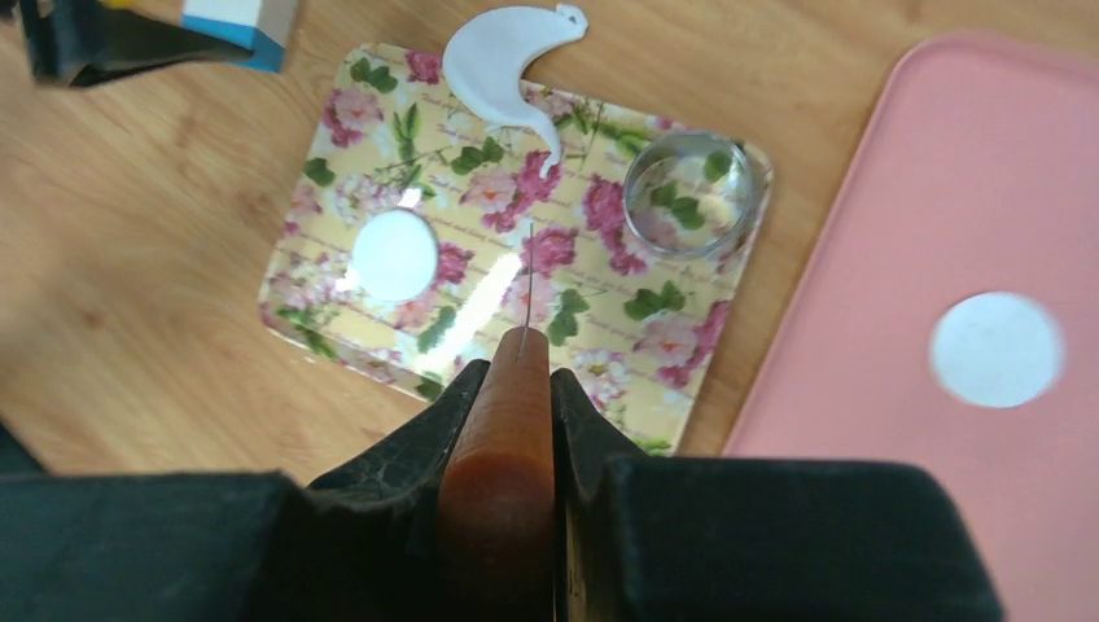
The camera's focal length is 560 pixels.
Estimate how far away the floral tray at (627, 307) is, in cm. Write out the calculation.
True span ~ 29.7 cm
Opposite edges: (299, 185), (726, 313)
Span in pixels = sqrt((726 - 299)**2 + (313 - 185)**2) = 446 px
Distance = focal length * true span / span in pixels = 560 * 29.7 / 446 = 37.3 cm
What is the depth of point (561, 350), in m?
0.35
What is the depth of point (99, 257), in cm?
43.7
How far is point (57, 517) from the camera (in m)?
0.03
